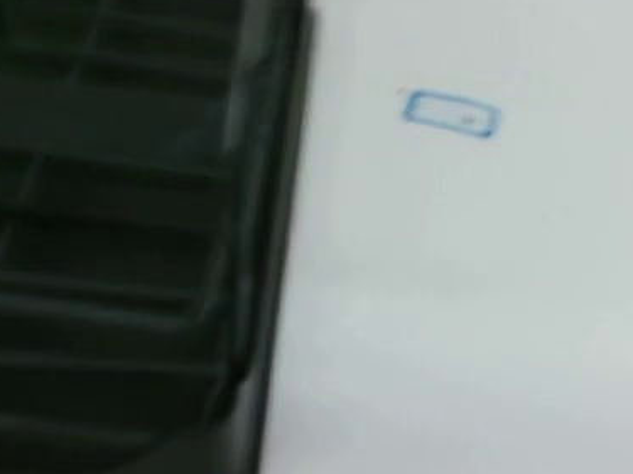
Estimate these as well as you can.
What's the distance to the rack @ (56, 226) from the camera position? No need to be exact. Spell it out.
thirty-three centimetres
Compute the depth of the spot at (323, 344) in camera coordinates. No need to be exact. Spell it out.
thirty-two centimetres
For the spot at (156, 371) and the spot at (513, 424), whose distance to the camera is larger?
the spot at (513, 424)
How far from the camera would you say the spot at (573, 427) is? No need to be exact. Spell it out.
thirty centimetres
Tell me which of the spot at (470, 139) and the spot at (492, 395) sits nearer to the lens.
the spot at (492, 395)
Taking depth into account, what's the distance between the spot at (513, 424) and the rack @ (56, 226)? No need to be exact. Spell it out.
sixteen centimetres
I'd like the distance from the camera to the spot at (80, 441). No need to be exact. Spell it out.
twenty-five centimetres
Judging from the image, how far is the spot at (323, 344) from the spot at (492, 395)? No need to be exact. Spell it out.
five centimetres
